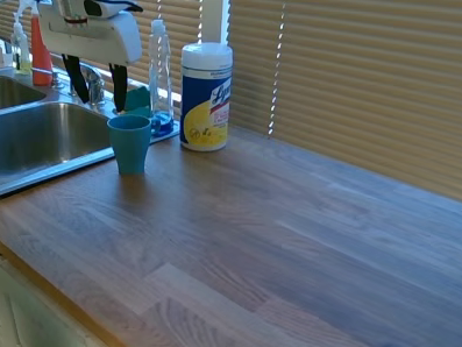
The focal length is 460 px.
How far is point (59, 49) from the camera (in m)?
0.791
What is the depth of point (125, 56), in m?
0.711
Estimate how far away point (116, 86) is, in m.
0.776
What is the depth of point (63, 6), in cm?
68.9
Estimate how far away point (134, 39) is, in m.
0.706
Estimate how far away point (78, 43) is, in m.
0.755
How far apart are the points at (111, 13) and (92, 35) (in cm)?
7.4
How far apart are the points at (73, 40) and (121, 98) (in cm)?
12.1
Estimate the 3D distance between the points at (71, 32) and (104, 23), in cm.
9.1
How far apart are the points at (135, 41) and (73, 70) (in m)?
0.158
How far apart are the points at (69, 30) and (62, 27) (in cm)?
1.5
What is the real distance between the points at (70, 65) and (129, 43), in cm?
16.0
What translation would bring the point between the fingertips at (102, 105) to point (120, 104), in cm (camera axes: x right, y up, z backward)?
3.6, -0.7, 3.8
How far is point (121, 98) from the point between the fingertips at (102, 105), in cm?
5.8
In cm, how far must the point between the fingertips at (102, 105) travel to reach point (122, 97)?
5.9
